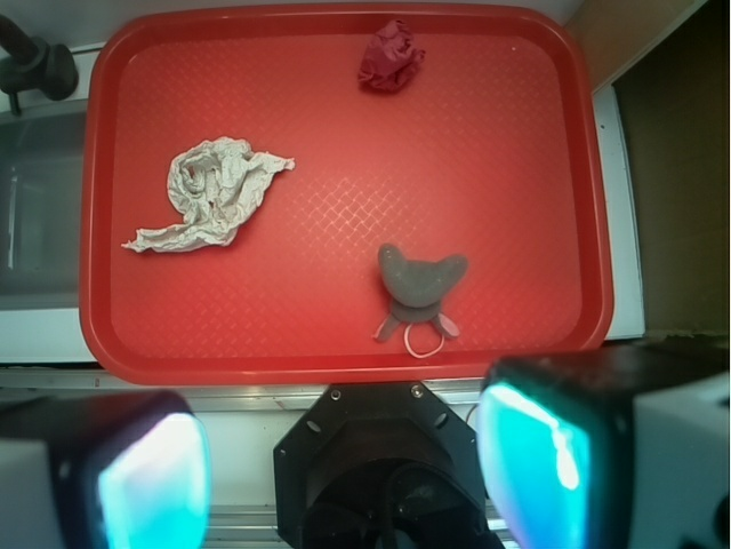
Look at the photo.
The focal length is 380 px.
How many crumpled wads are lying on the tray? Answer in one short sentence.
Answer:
There are two crumpled wads on the tray.
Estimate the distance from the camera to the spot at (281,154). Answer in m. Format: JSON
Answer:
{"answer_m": 0.30}
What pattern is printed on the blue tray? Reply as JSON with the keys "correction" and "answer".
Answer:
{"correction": "The tray is red, not blue.", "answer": "It has no printed pattern, just a textured crisscross surface."}
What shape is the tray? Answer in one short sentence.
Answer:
The tray is a rectangle with rounded corners.
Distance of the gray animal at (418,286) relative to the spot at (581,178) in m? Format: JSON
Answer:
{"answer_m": 0.18}
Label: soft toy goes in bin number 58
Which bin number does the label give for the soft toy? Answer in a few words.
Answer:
Bin number 58
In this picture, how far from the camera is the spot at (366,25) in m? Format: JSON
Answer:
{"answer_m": 0.31}
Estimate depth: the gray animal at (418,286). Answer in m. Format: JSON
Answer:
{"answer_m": 0.25}
